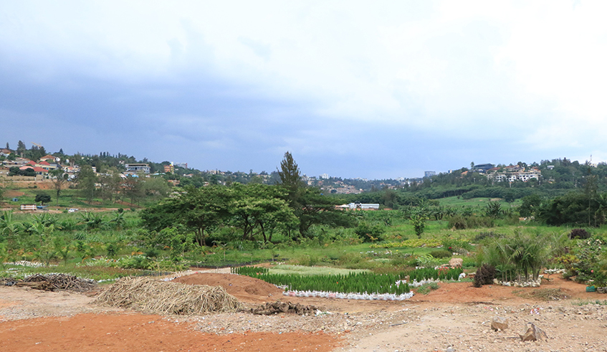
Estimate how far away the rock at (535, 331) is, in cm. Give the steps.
Opposite edges: (519, 336), (547, 335)
Actual size ≈ 36.4 cm
Size in the image = √((547 − 519)² + (336 − 335)²) = 28 px
Focal length ≈ 410 px
Distance = focal length × actual size / size in the image = 410 × 36.4 / 28 = 533.0 cm
